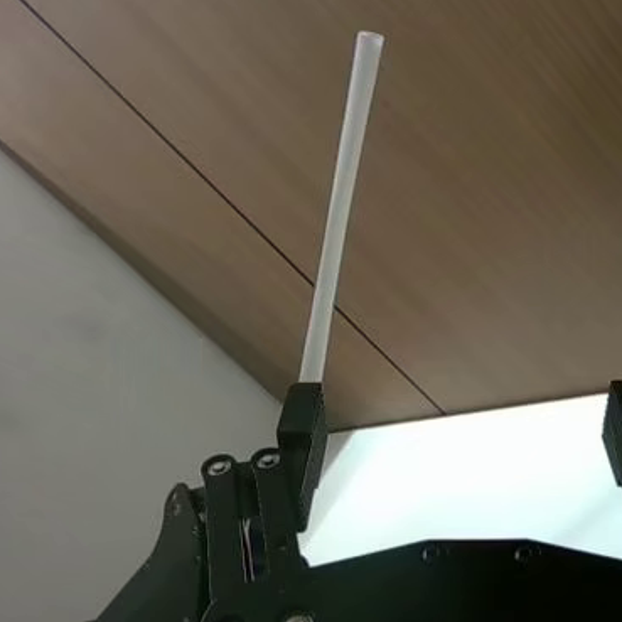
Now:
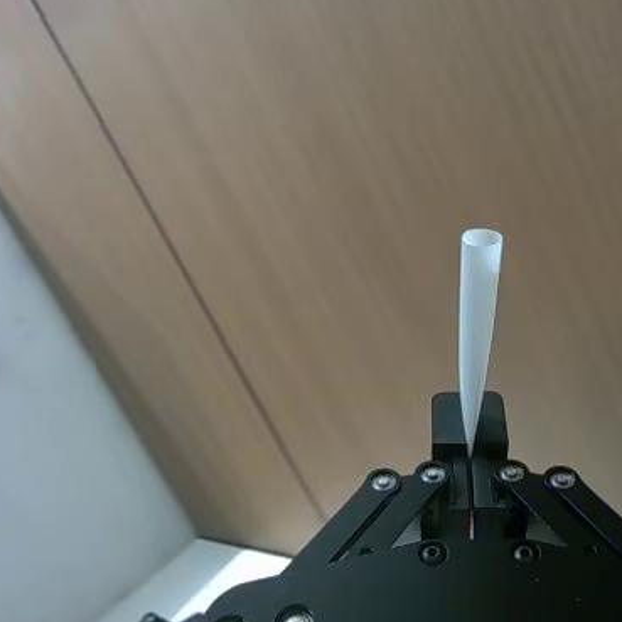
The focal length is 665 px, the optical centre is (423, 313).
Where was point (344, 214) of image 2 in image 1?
[313, 65]
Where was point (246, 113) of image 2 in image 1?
[199, 2]
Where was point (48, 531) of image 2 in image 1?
[183, 457]
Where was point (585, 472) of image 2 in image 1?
[599, 233]
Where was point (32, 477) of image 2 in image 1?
[155, 415]
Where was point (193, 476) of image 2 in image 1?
[287, 378]
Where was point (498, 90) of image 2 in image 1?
out of view
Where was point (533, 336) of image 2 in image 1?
[509, 115]
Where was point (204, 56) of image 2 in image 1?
out of view
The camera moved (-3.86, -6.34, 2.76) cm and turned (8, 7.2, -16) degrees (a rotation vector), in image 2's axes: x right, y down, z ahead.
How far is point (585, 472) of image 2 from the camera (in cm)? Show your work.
Match in image 1: (599, 233)
Lens distortion: small
With the camera's turn undone = (599, 233) rotated by (-8, -7.2, 16) degrees = (515, 365)
Disparity in y = 365 - 472 = -107 px
Pixels from centre = 365 - 313 = 52 px
Depth = (focal length * move down - pixels from centre * move ahead) / disparity = (665 * (-6.34) - 52 * 2.76) / (-107) = (-4216.1 - 143.52) / (-107) = -4359.62 / (-107) = 40.7 cm
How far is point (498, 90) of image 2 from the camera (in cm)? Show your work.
Match in image 1: out of view, so can't triangulate
Depth ~ 32.3 cm
